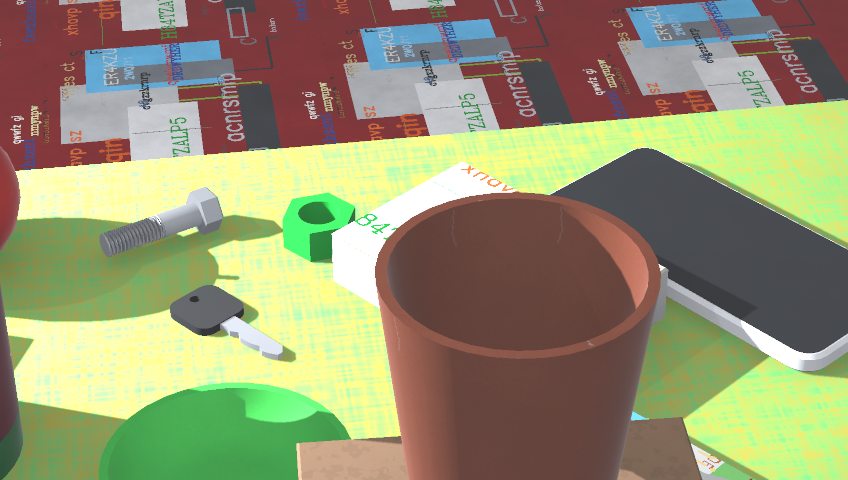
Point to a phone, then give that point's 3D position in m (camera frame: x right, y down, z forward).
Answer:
(730, 256), at (0.118, 0.006, 0.774)

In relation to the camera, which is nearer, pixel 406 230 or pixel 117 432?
pixel 406 230

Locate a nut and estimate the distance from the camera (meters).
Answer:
(315, 224), 0.784 meters

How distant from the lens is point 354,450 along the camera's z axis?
57.9cm

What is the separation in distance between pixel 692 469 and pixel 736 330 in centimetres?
17.8

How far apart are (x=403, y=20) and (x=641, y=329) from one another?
238.8 cm

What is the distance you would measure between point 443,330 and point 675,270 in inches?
9.90

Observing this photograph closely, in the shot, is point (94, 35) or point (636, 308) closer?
point (636, 308)

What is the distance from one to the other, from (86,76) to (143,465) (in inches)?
82.55

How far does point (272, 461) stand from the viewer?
68.3 centimetres

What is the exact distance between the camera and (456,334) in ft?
1.758

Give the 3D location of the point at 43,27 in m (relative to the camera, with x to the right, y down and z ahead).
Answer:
(-0.534, -0.298, 2.833)

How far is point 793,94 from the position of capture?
2.673 meters

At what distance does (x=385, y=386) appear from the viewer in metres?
0.723

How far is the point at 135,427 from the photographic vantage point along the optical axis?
678 millimetres

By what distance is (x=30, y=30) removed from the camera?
2.826 metres

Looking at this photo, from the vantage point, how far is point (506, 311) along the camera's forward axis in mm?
537

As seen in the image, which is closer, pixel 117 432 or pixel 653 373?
pixel 117 432

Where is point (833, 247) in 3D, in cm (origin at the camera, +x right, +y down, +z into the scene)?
(15.8, 0.3, 77.9)
